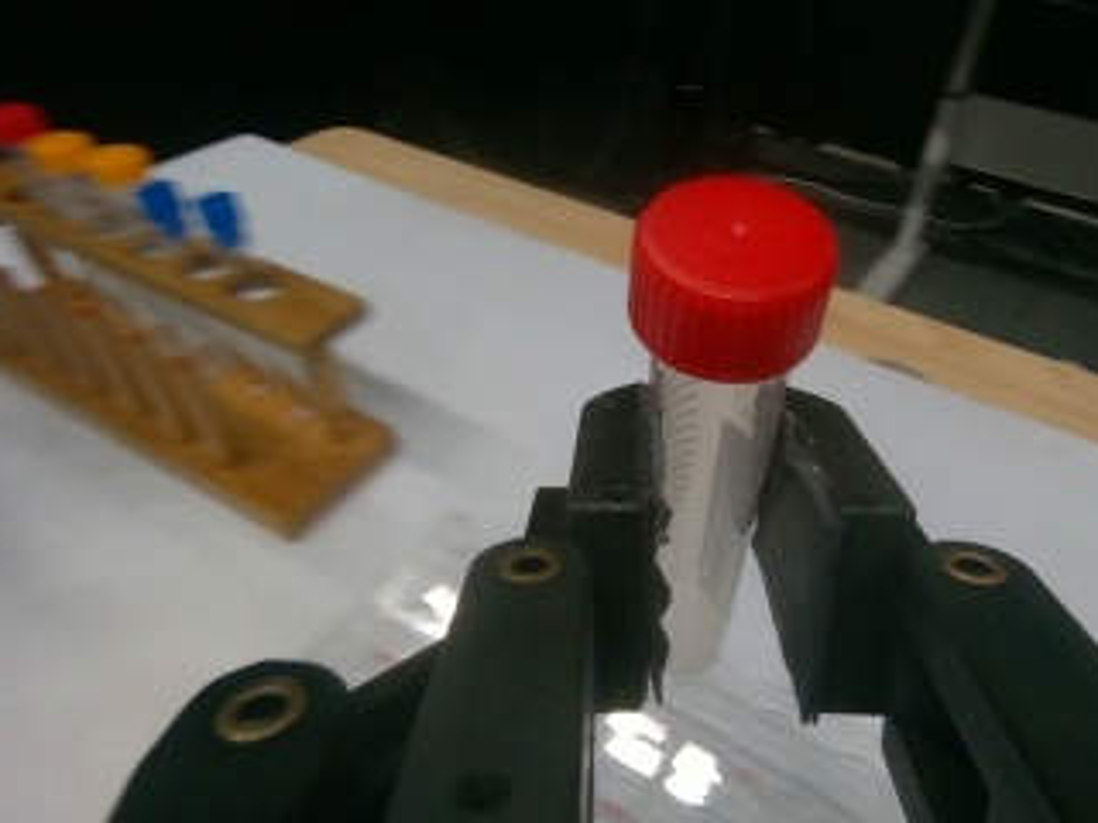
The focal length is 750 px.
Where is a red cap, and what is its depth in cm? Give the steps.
Location: (732, 269)
Endpoints: (631, 271), (830, 288)
Size in pixels = √((830 − 631)² + (288 − 271)²) = 200 px
Real size ≈ 1.6 cm
Depth = focal length × real size / size in pixels = 750 × 1.6 / 200 = 6.0 cm
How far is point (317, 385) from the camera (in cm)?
31.4
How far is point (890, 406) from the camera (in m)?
0.400
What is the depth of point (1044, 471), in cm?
36.9
